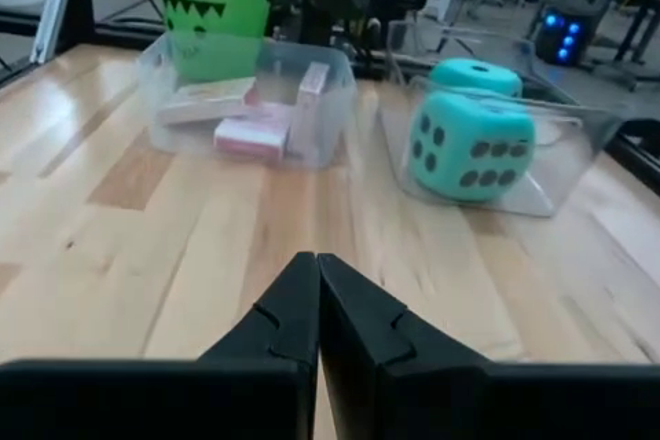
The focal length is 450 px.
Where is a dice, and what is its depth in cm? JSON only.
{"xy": [472, 136], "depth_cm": 36.8}
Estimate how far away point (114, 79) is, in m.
0.578
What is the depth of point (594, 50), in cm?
440.2
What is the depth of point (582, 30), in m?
4.075
